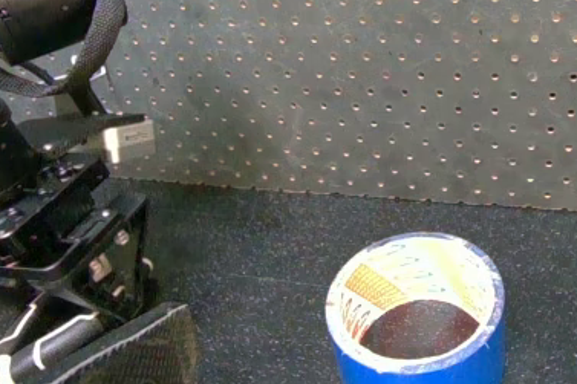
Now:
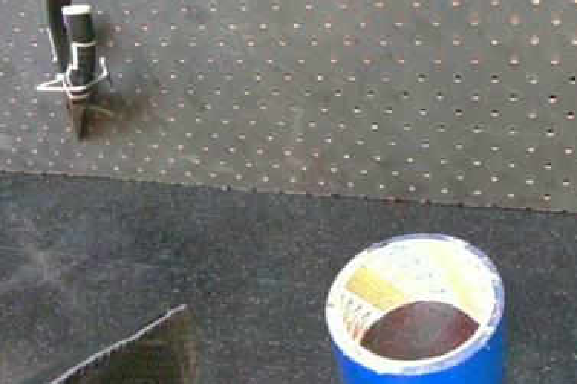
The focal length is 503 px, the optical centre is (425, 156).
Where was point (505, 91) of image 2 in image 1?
[505, 89]
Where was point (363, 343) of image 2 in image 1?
[363, 342]
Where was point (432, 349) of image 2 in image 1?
[432, 348]
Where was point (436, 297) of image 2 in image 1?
[436, 296]
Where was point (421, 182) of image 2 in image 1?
[421, 181]
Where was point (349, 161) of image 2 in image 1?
[349, 159]
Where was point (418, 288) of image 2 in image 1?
[418, 287]
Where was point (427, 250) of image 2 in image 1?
[427, 248]
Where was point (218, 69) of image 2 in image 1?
[217, 67]
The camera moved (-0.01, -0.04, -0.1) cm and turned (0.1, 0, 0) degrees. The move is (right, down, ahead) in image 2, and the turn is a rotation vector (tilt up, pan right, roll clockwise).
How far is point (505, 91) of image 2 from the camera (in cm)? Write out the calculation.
Same point in image 1: (505, 89)
Lens distortion: small
Without the rotation = (505, 89) rotated by (-0.1, 0, 0) degrees = (505, 90)
Shift in y = 90 - 91 = -1 px, too small to triangulate
Estimated depth ~ 34.3 cm
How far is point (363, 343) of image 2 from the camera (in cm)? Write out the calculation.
Same point in image 1: (363, 342)
Lens distortion: small
Without the rotation = (363, 342) rotated by (-0.1, 0, 0) degrees = (363, 343)
Shift in x = 363 - 363 = 0 px, too small to triangulate
Estimated depth ~ 27.9 cm
